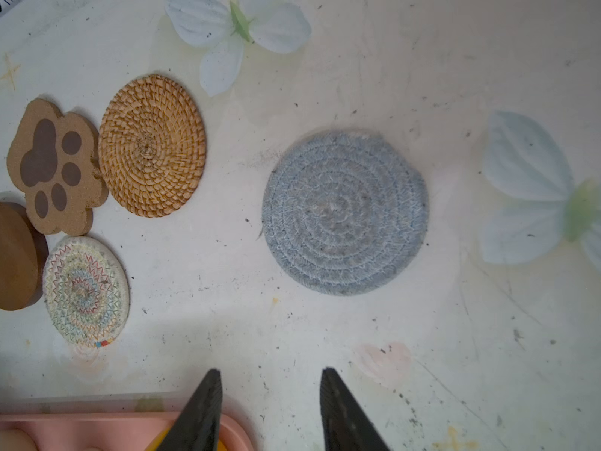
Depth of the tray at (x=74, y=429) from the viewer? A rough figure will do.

232 mm

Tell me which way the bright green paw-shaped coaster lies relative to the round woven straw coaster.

The paw-shaped coaster is brown, not bright green, and it lies to the left of the woven straw coaster.

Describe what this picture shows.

A gripper is above a pale, flower-patterned surface holding several coasters, including a grey-blue round one, a woven straw one, a multicoloured one and a brown paw-shaped one, with part of a pink container at the bottom left.

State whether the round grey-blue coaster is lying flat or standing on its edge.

It is lying flat on the table surface.

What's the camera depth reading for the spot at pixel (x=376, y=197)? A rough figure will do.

173 mm

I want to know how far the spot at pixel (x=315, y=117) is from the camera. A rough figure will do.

182 mm

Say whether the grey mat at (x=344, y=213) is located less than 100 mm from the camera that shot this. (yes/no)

no

